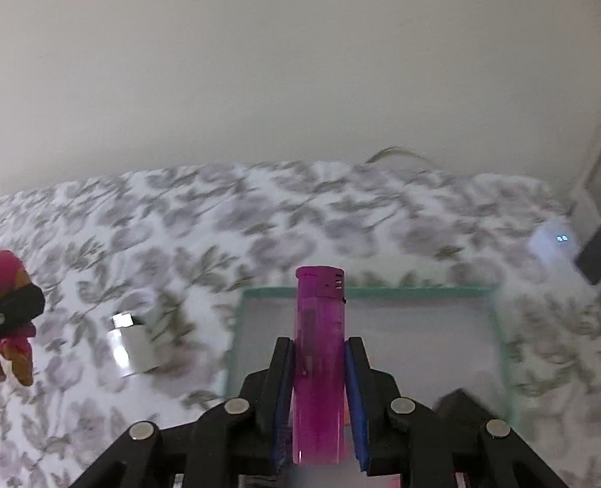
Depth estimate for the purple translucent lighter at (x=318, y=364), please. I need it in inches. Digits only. 4.4
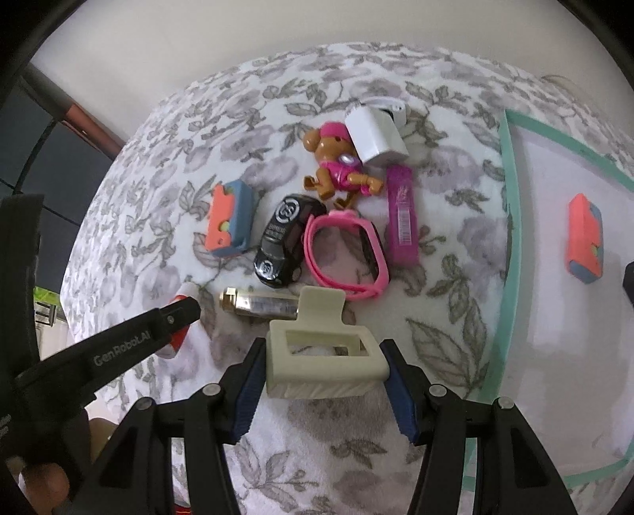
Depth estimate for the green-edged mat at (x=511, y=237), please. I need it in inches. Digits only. 4.9
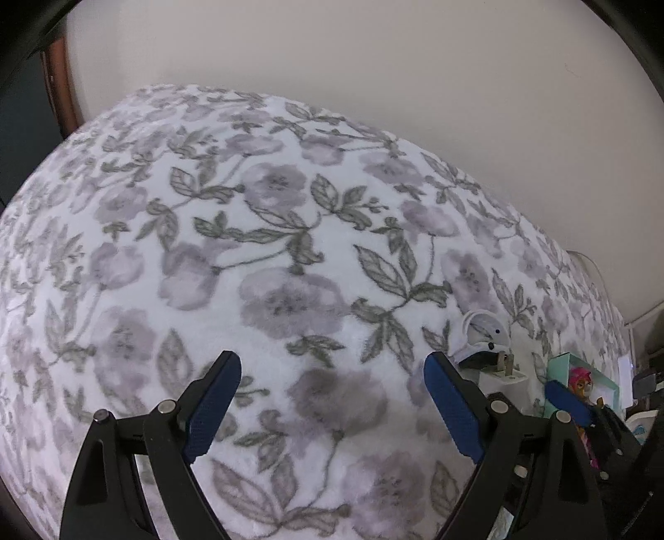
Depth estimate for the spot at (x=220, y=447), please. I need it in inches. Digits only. 5.0
